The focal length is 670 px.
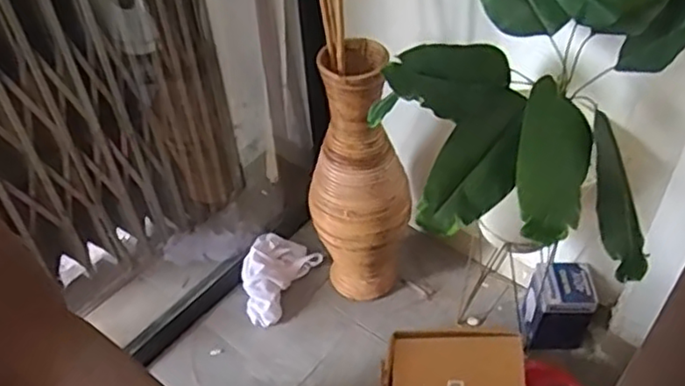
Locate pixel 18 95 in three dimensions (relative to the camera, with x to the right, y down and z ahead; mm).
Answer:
(-693, -209, 1441)

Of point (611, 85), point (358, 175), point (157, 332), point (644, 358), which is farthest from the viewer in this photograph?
point (157, 332)

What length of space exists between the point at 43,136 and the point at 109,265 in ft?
1.637

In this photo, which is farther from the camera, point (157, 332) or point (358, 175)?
point (157, 332)

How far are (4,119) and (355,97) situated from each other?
2.511ft

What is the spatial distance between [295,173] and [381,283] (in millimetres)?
461

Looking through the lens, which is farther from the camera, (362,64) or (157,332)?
(157,332)

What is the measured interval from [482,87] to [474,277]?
0.744m

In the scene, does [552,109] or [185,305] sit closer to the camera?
[552,109]

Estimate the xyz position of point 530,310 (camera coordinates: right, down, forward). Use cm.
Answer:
(45.8, 28.5, 163.9)

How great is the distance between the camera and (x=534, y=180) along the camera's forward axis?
88.4cm

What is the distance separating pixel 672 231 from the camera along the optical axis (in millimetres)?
1255

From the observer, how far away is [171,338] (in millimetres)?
1704

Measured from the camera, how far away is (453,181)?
1.012 meters

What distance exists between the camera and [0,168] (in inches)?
59.79

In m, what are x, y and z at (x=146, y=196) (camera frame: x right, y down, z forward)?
(-0.528, 0.011, 1.815)

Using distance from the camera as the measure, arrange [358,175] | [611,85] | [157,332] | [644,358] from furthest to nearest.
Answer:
[157,332], [358,175], [611,85], [644,358]

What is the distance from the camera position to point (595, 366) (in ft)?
5.260

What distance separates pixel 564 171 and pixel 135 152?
114.2cm

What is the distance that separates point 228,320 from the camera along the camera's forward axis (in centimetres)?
170.5

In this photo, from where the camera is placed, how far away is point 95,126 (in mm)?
1607

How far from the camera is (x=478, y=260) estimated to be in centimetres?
167.9

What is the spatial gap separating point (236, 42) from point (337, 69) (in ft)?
1.785
